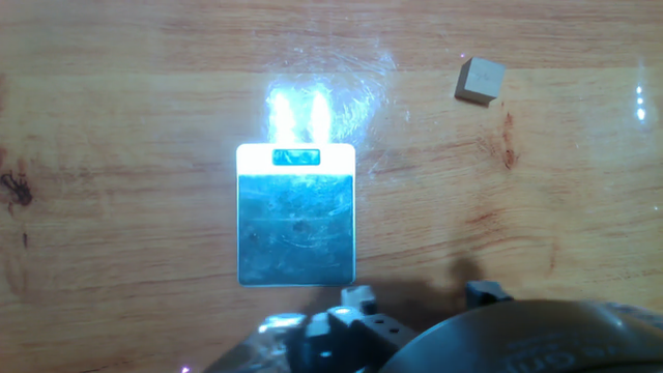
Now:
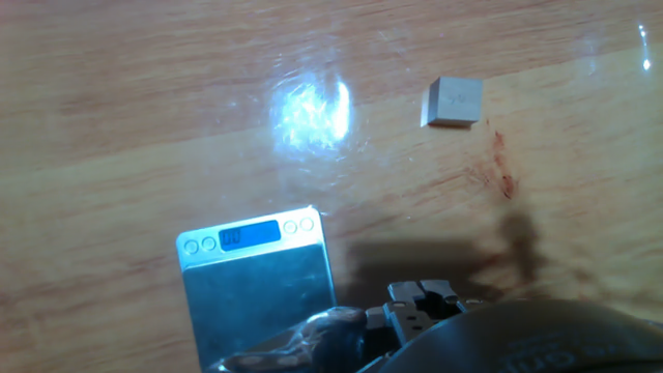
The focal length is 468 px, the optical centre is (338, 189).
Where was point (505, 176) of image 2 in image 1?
[508, 150]
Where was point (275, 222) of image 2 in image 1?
[318, 150]
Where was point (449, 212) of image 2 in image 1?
[458, 171]
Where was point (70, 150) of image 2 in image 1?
[163, 62]
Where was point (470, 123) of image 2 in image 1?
[489, 100]
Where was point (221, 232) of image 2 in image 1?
[274, 150]
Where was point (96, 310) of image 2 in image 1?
[159, 195]
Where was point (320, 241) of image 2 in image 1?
[352, 172]
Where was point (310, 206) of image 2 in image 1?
[349, 144]
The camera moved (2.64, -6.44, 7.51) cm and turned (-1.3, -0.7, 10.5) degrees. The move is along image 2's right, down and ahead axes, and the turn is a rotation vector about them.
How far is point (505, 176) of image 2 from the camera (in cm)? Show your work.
In image 1: (508, 150)
Lens distortion: small
With the camera's turn undone = (508, 150) rotated by (1.3, 0.7, -10.5) degrees = (504, 108)
Disparity in y = 108 - 176 = -68 px
Pixels from centre = 108 - 189 = -81 px
Depth = (focal length * move down - pixels from centre * move ahead) / disparity = (468 * (-6.44) - (-81) * 7.51) / (-68) = (-3013.92 - (-608.31)) / (-68) = -2405.61 / (-68) = 35.4 cm
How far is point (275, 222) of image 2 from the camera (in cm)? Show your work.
In image 1: (318, 150)
Lens distortion: small
With the camera's turn undone = (318, 150) rotated by (1.3, 0.7, -10.5) degrees = (316, 143)
Disparity in y = 143 - 222 = -79 px
Pixels from centre = 143 - 189 = -46 px
Depth = (focal length * move down - pixels from centre * move ahead) / disparity = (468 * (-6.44) - (-46) * 7.51) / (-79) = (-3013.92 - (-345.46)) / (-79) = -2668.46 / (-79) = 33.8 cm
